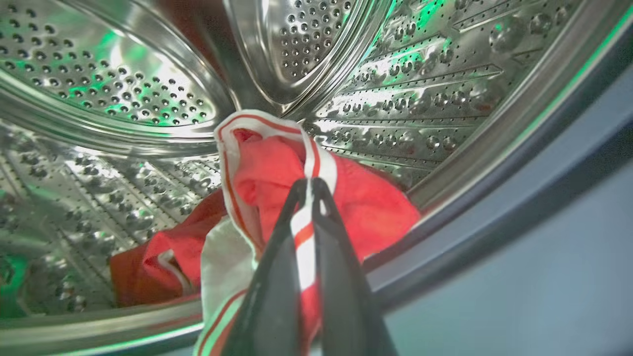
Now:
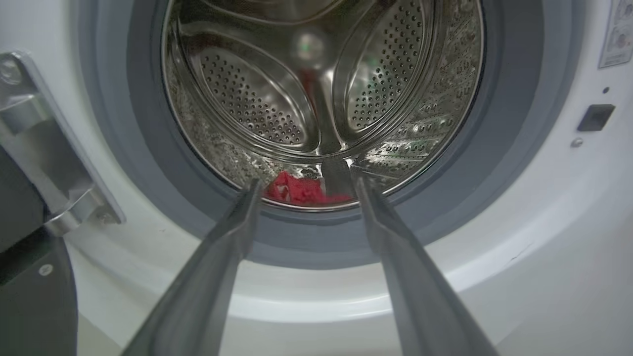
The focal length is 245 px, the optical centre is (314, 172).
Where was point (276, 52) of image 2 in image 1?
out of view
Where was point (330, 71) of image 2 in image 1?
out of view
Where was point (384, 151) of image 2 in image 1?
[340, 112]
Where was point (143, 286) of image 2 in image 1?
out of view
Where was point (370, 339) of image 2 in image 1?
out of view
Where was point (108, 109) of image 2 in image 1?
out of view
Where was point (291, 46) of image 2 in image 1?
out of view
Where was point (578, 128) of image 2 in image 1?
out of view
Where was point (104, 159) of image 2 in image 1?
out of view
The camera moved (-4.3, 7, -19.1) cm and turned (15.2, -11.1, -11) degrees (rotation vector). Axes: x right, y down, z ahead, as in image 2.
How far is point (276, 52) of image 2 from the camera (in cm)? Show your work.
In image 1: out of view, so can't triangulate
Estimated depth ~ 48.8 cm
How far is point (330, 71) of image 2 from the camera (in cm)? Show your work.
In image 1: out of view, so can't triangulate
Estimated depth ~ 52.2 cm
